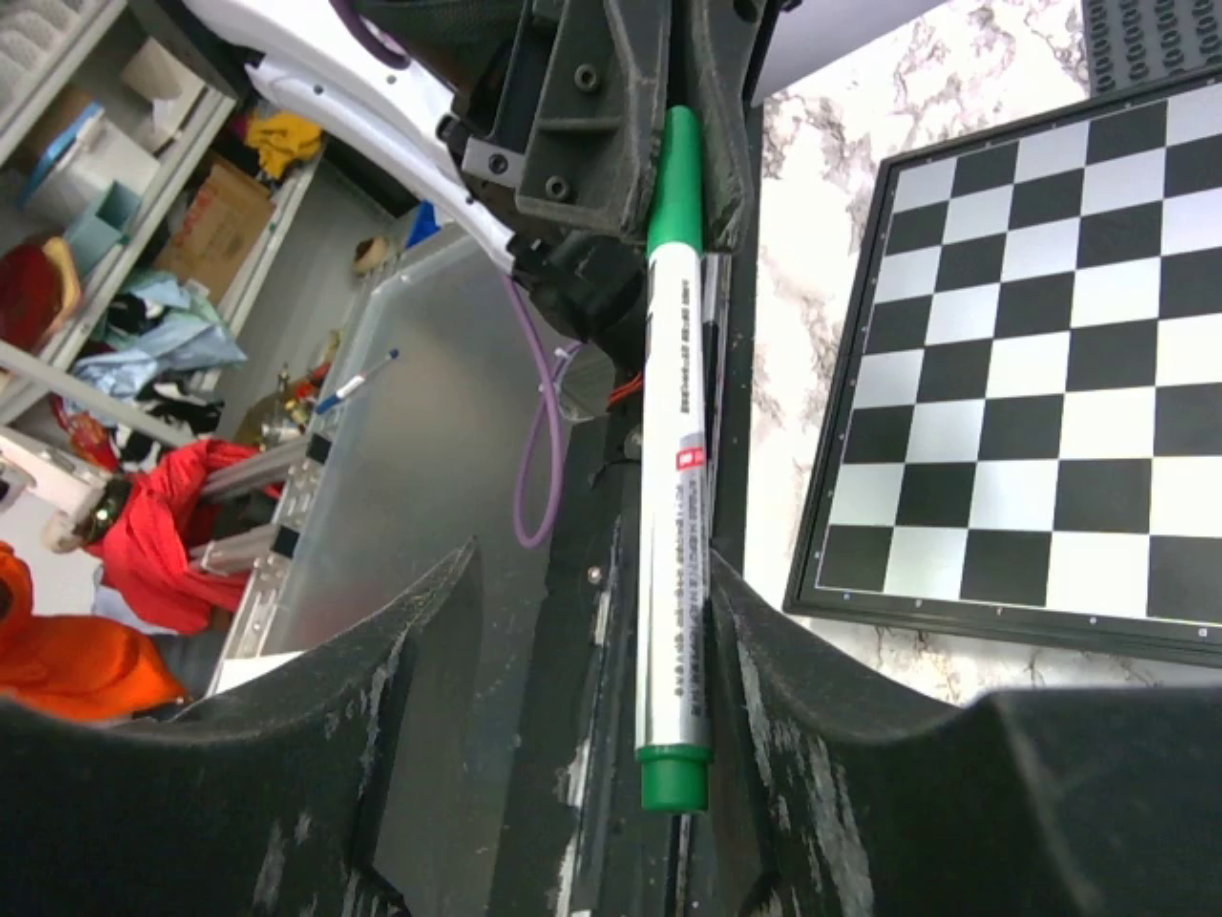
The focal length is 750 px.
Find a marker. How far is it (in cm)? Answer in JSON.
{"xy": [673, 702], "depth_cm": 10.4}
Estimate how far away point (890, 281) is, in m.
0.449
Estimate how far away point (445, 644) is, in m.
0.110
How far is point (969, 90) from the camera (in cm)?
51.2
